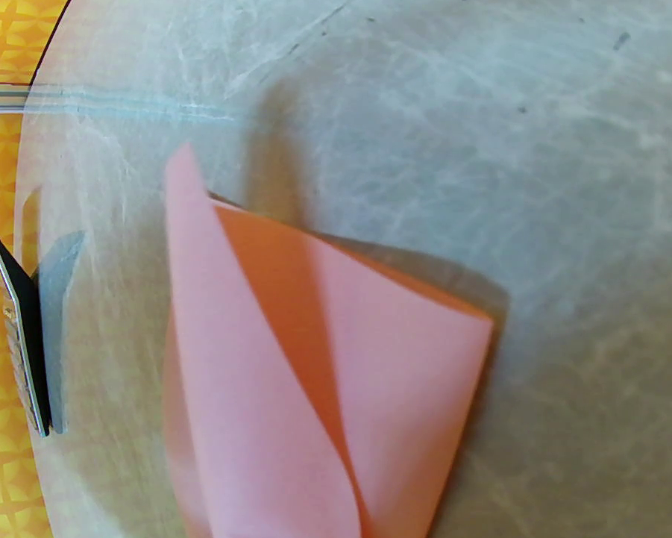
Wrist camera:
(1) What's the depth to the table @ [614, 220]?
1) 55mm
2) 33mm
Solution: 1) 55mm
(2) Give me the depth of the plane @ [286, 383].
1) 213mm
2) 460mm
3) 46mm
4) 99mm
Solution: 4) 99mm
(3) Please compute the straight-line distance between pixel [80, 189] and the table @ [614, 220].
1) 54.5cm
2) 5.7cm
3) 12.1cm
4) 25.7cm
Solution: 4) 25.7cm
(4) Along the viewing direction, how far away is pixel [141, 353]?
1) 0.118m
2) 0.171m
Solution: 2) 0.171m
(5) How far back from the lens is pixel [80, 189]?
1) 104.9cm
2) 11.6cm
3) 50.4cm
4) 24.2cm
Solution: 4) 24.2cm
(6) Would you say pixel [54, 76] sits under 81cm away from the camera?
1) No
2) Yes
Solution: 2) Yes
